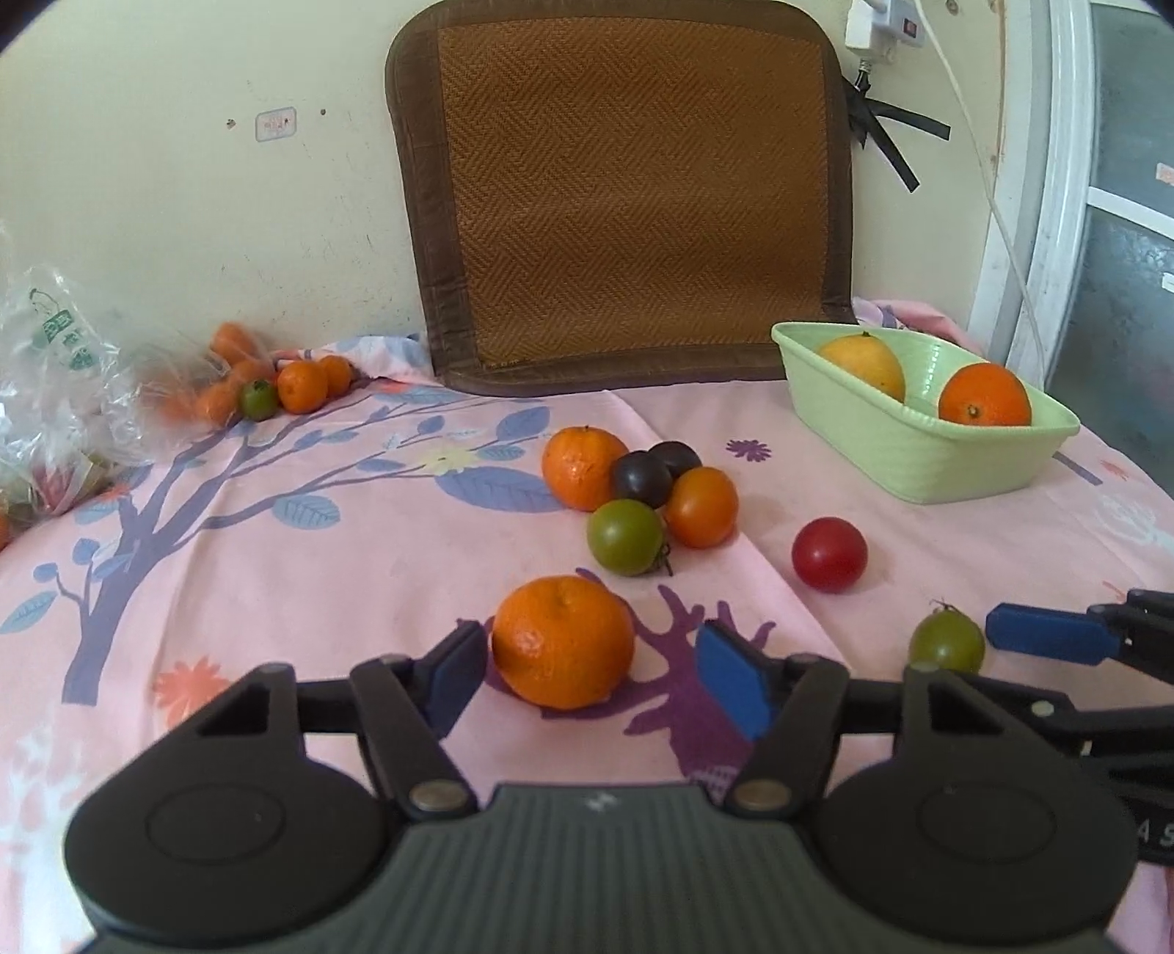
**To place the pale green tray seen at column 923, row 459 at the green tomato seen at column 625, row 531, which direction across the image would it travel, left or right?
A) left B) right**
A

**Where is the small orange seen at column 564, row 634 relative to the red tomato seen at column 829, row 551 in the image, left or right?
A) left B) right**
A

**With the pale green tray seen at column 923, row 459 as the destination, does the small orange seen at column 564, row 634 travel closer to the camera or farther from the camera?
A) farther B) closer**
A

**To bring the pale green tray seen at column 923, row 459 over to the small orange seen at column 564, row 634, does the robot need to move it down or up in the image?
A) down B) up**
A

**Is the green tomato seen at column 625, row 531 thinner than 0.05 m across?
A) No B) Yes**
B

